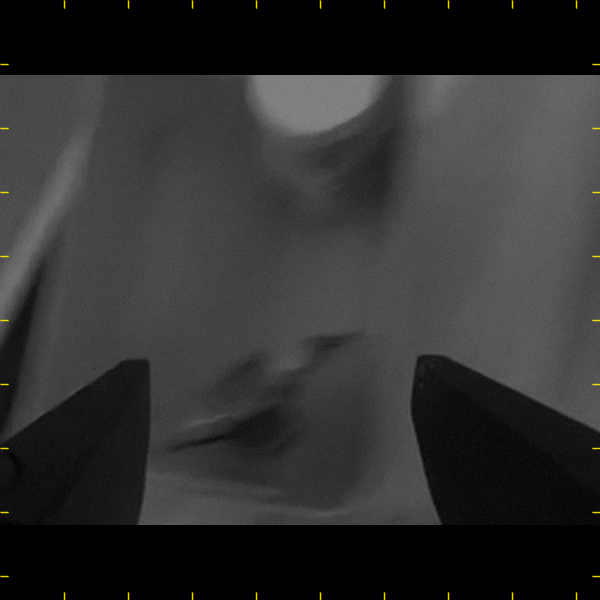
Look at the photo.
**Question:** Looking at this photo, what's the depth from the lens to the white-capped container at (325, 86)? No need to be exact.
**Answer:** 0.25 m.

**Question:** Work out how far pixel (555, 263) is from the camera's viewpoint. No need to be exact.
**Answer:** 0.34 m.

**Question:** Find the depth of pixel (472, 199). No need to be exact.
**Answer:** 0.35 m.

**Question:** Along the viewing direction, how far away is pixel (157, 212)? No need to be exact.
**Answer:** 0.35 m.

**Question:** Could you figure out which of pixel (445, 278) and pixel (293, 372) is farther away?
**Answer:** Pixel (445, 278).

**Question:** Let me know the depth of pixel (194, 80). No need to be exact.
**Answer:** 0.33 m.

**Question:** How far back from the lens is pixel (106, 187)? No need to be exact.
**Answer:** 0.31 m.

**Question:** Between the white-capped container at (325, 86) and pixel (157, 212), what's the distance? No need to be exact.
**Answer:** 0.14 m.

